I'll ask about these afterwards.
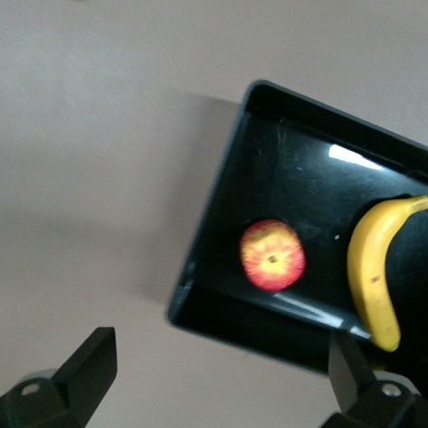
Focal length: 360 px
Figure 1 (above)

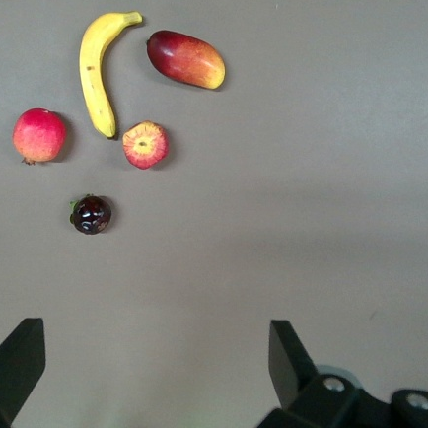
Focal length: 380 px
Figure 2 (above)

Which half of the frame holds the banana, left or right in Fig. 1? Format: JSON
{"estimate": "right"}
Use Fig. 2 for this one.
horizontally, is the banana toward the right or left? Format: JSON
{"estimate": "left"}
